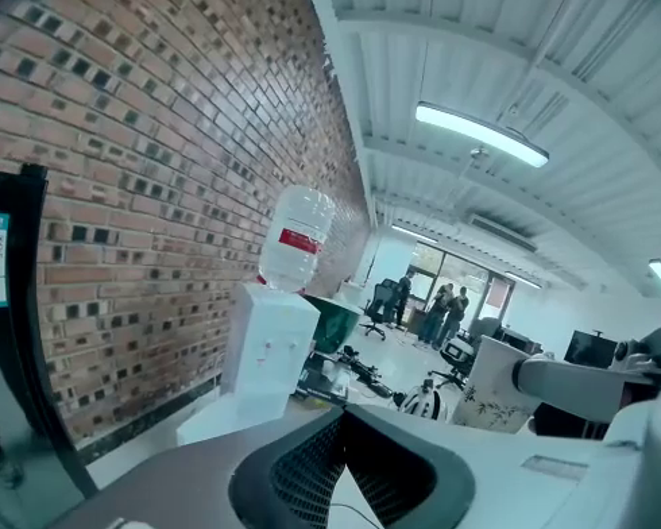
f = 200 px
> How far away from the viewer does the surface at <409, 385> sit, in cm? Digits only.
208.0
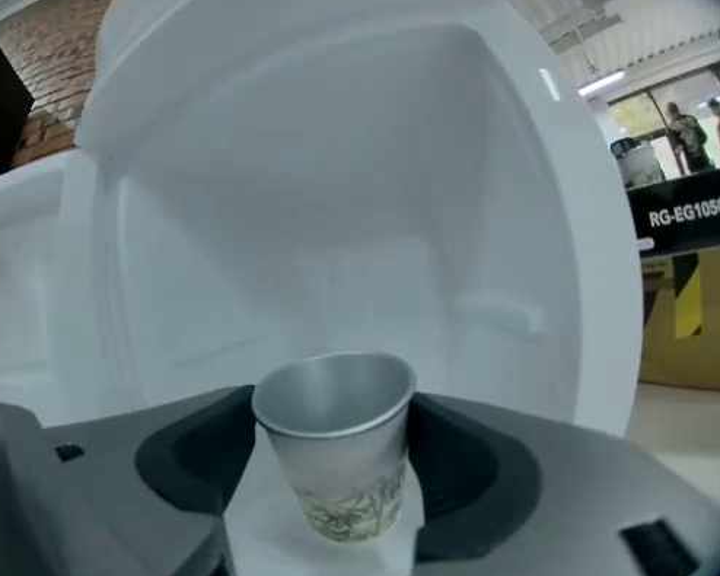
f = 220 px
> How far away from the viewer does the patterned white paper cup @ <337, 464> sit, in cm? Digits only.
6.0
